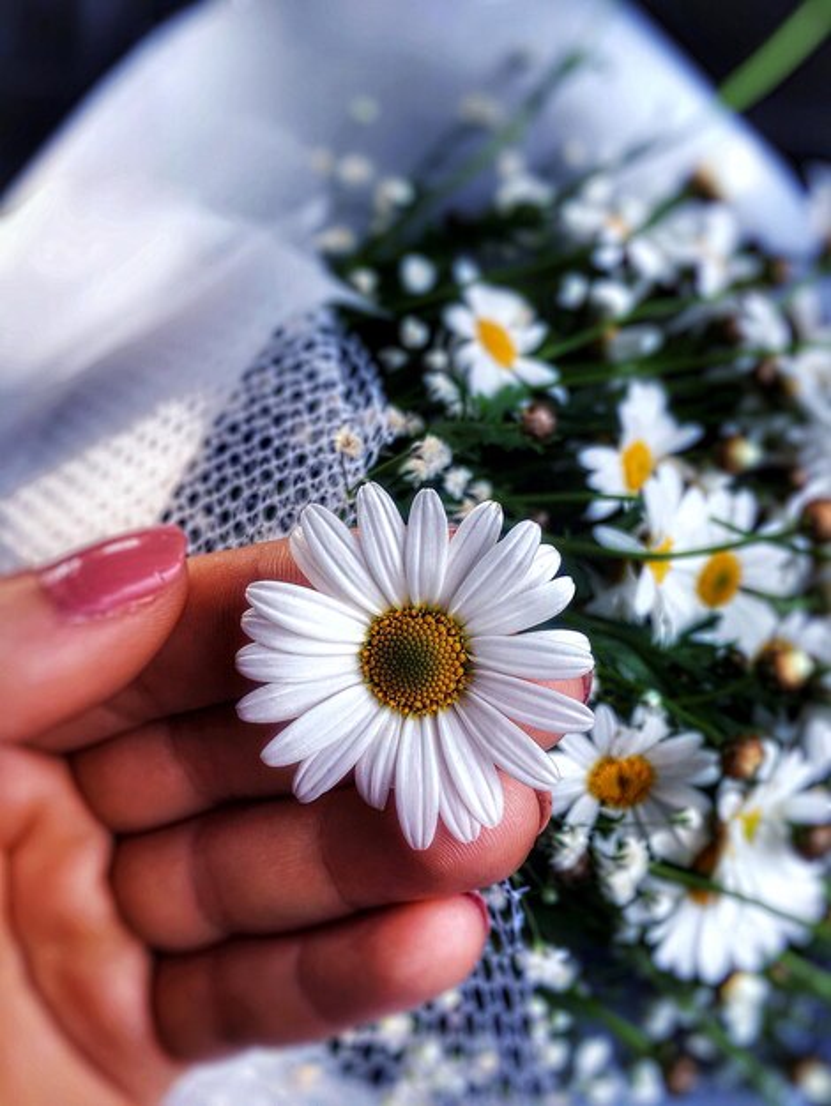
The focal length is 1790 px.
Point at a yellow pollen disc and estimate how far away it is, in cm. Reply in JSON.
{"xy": [416, 659], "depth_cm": 23.2}
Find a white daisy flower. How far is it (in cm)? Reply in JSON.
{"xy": [412, 661], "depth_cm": 23.2}
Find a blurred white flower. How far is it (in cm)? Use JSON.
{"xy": [662, 537], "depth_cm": 26.1}
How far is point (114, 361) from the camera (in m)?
0.335
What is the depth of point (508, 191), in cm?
36.6
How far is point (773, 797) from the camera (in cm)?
28.3
